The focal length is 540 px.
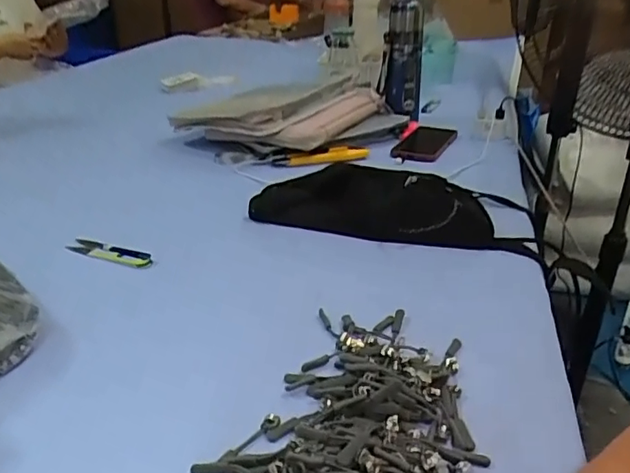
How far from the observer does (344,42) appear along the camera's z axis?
3.680 feet

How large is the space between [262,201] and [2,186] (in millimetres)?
467

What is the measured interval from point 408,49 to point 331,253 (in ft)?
1.579

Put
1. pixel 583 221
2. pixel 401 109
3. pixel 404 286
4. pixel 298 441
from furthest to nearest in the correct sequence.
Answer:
pixel 583 221
pixel 401 109
pixel 404 286
pixel 298 441

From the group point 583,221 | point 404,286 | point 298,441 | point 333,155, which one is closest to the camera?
point 298,441

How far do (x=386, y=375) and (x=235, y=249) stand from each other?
0.951 feet

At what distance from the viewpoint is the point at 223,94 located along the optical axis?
1.290m

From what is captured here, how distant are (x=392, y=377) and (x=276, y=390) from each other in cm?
31.0

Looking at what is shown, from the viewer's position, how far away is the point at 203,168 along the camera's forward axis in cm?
83.3

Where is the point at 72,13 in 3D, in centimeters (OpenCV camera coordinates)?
(-66.6, -61.3, 148.1)

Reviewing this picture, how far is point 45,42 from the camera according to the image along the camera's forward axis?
1.528m

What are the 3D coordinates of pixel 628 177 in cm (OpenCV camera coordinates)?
(58.8, -11.0, 100.9)

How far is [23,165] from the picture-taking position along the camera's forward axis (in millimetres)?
864

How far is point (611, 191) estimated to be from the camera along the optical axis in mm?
1592

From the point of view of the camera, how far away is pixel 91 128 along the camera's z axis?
2.934 feet

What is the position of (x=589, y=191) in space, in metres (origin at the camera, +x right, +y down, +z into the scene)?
(0.794, -0.130, 1.559)

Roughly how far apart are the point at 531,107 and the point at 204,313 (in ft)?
5.000

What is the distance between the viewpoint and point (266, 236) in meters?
0.645

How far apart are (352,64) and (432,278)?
636 mm

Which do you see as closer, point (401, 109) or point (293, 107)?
point (293, 107)

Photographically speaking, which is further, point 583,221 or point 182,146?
point 583,221

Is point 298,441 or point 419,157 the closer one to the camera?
point 298,441

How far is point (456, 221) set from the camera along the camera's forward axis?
2.029ft
